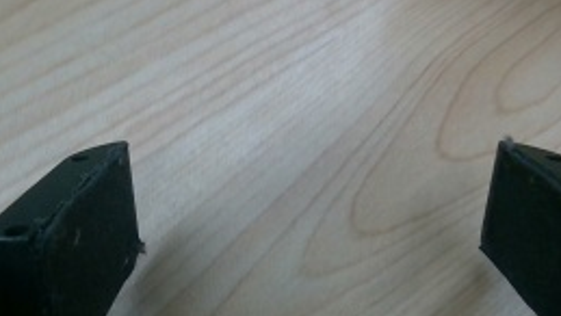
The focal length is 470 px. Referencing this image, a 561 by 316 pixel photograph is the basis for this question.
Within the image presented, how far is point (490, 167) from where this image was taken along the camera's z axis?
4.64 inches

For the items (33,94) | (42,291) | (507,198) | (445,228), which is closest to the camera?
(42,291)

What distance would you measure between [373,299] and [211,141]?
0.056 meters

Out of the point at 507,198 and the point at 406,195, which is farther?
the point at 406,195

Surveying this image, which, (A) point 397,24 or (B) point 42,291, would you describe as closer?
(B) point 42,291

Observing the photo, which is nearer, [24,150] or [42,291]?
[42,291]

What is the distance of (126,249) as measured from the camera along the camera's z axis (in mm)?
90

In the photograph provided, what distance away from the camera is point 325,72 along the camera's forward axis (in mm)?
132

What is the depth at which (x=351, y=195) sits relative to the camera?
0.115 metres

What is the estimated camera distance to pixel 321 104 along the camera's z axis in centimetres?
12.7

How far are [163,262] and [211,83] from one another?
0.168 ft

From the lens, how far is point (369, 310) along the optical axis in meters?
0.103

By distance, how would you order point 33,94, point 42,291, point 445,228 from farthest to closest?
point 33,94
point 445,228
point 42,291

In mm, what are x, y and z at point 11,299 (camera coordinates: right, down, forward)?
(-38, 20, 65)

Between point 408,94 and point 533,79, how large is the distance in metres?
0.035

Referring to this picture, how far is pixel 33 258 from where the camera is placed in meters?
0.063

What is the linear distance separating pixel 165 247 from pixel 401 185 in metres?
0.059

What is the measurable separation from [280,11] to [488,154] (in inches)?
2.82

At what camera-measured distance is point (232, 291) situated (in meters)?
0.105

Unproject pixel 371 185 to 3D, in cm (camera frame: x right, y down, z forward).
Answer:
(2.3, 0.7, 11.6)

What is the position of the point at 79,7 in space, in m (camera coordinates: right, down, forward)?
(-0.061, -0.046, 0.145)

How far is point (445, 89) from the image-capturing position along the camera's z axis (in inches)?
5.07
